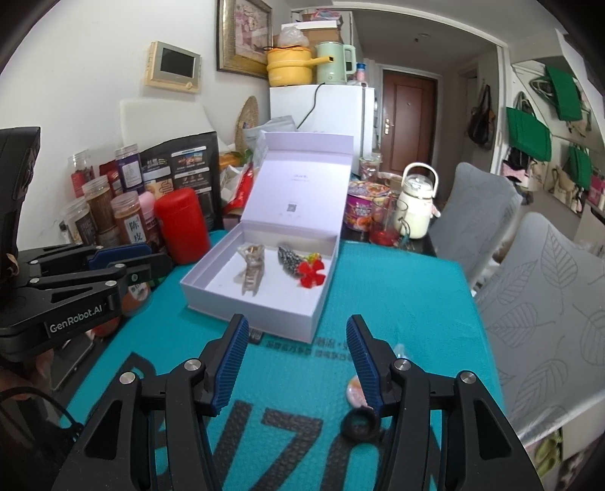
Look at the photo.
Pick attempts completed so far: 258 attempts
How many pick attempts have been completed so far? 258 attempts
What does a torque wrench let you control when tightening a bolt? It lets you control how much turning force is applied to the bolt.
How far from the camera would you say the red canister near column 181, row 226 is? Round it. About 17 inches.
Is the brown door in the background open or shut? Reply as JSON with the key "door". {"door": "shut"}
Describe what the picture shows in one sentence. Black gripper jaws reach over a table with a teal covering, where a pale box holds a few small items, with jars, a kettle and grey-covered chairs around it.
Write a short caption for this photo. Robot grippers at a cluttered table
